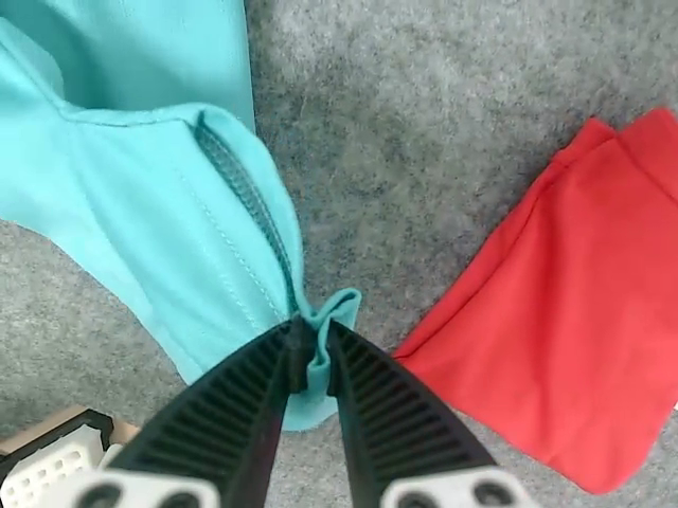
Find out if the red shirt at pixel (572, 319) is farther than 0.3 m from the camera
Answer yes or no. no
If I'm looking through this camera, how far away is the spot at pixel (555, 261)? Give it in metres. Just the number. 0.226
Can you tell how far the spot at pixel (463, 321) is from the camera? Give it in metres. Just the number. 0.240
